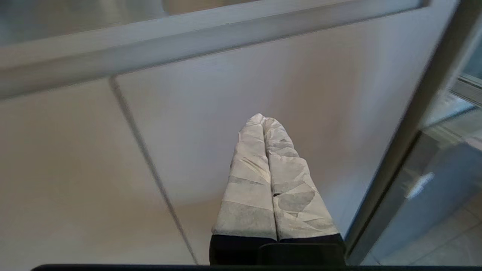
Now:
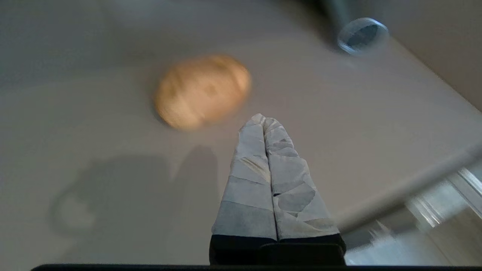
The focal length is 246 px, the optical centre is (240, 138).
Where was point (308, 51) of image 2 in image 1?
out of view
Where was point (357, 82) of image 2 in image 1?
out of view
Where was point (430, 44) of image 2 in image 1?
out of view
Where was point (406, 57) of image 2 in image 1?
out of view
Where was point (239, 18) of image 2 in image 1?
out of view
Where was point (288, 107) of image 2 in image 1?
out of view
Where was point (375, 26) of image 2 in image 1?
out of view
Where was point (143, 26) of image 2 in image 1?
out of view
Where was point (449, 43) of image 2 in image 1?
out of view
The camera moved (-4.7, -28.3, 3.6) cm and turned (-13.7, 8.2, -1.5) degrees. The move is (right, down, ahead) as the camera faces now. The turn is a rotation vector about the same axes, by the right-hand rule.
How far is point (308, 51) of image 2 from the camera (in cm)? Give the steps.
Same point in image 1: out of view, so can't triangulate
Estimated depth ≈ 36.6 cm
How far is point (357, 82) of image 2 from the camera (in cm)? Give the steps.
Same point in image 1: out of view, so can't triangulate
Estimated depth ≈ 33.3 cm
